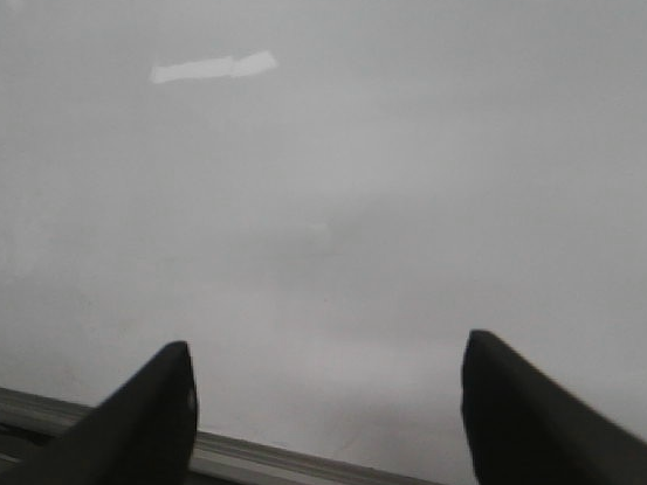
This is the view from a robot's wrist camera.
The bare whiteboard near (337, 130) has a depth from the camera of 19.8cm.
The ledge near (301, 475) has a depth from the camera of 24.0cm.
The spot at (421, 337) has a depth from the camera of 20.3cm.
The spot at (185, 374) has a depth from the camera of 10.9cm.
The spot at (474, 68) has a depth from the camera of 17.6cm.
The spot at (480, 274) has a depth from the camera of 18.8cm.
